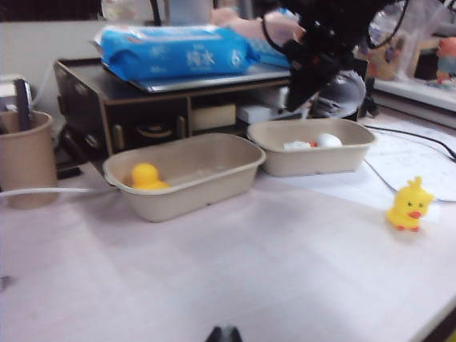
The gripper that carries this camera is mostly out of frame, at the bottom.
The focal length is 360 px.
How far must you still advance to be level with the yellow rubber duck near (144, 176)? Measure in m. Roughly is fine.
0.30 metres forward.
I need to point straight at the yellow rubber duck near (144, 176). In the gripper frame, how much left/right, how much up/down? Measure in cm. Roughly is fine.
Move 13 centimetres to the left and 10 centimetres down.
